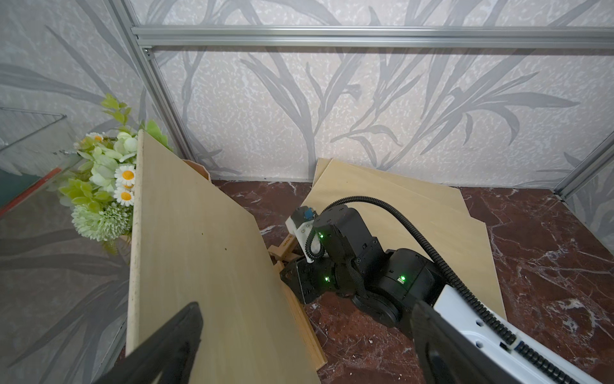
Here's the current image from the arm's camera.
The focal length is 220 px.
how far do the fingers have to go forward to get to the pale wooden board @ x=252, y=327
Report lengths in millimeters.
91 mm.

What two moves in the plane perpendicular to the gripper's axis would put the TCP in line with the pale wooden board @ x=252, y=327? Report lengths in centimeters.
Left by 6.1 cm / down by 15.2 cm.

